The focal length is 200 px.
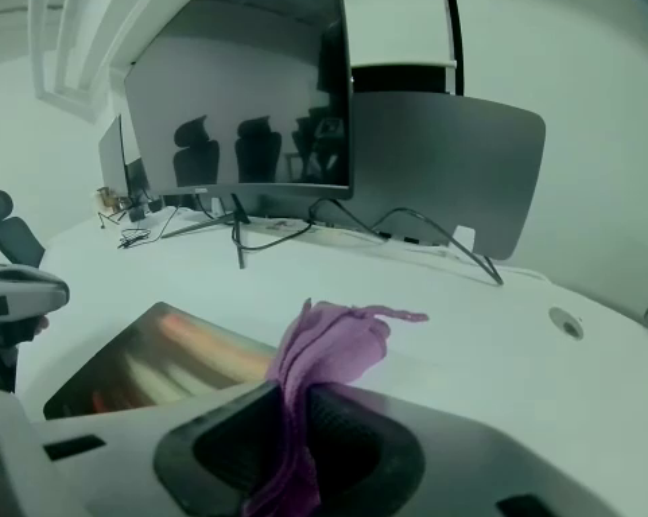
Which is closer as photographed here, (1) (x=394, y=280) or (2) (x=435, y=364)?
(2) (x=435, y=364)

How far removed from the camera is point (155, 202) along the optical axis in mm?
590

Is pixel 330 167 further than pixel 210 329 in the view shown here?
Yes

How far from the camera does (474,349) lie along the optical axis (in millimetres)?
171

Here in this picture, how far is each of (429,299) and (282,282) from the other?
0.19 metres

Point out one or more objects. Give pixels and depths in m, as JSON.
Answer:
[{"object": "cloth", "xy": [326, 353], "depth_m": 0.097}]

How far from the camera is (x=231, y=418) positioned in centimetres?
5.6

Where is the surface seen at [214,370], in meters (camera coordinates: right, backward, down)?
(-0.092, -0.144, 0.096)

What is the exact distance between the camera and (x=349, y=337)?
0.10 metres

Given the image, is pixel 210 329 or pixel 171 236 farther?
pixel 171 236

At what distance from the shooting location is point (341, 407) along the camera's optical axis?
0.07 m

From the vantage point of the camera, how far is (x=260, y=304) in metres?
0.23

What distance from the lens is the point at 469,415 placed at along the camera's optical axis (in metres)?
0.12

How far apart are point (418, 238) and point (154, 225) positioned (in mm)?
723

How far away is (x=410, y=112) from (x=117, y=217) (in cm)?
123.6

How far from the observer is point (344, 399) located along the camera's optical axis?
3.05 inches

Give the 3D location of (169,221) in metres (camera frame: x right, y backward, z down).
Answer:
(-0.492, -0.545, -0.130)

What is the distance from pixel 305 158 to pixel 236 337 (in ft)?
0.71
